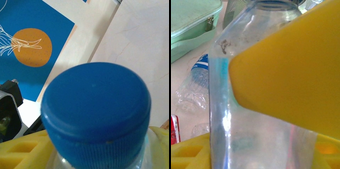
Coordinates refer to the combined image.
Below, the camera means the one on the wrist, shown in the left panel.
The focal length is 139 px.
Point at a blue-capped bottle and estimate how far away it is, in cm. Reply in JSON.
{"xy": [95, 105], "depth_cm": 5.7}
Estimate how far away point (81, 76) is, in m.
0.069
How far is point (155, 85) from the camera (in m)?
0.342
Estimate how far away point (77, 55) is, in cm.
68.6
